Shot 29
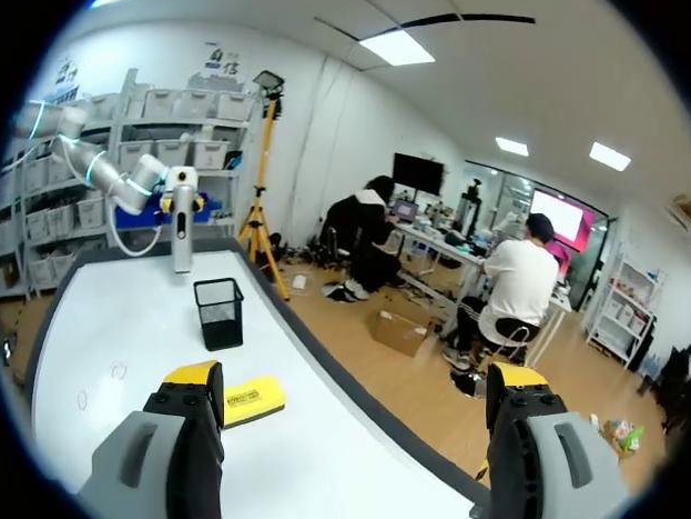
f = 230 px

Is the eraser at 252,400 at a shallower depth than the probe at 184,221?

yes

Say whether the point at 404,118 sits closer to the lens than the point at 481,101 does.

no

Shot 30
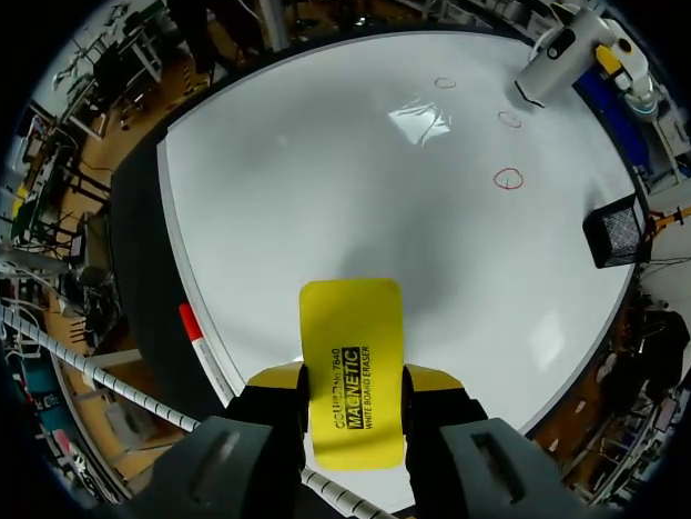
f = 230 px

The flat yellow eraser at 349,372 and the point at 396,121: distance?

about 0.24 meters

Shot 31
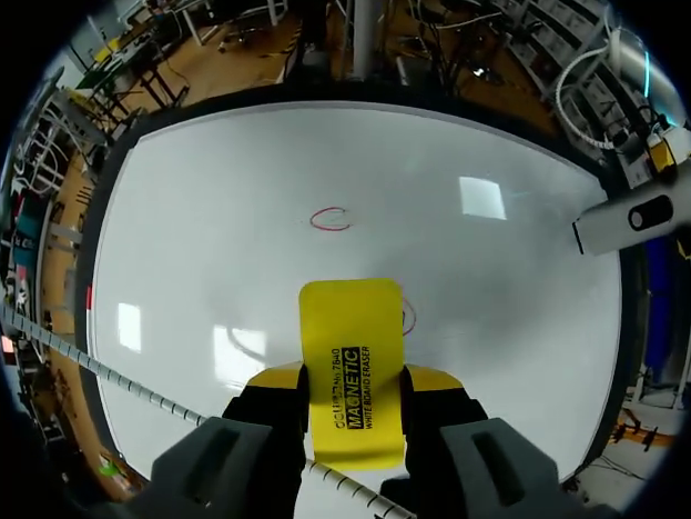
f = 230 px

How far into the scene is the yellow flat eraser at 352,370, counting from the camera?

about 0.10 meters

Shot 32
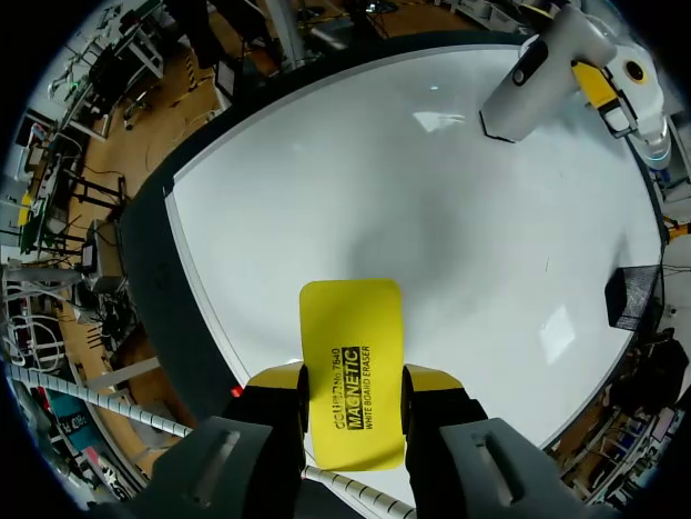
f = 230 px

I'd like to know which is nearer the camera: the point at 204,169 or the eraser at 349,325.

the eraser at 349,325

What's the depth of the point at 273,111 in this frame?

about 0.22 meters

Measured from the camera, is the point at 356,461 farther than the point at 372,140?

no

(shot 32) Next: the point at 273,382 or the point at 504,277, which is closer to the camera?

the point at 273,382

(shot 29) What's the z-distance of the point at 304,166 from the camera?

about 2.66 meters

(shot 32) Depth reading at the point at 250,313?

about 0.21 meters

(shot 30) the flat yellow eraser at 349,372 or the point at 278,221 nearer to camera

the flat yellow eraser at 349,372

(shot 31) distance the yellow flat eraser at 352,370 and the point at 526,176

about 0.30 meters

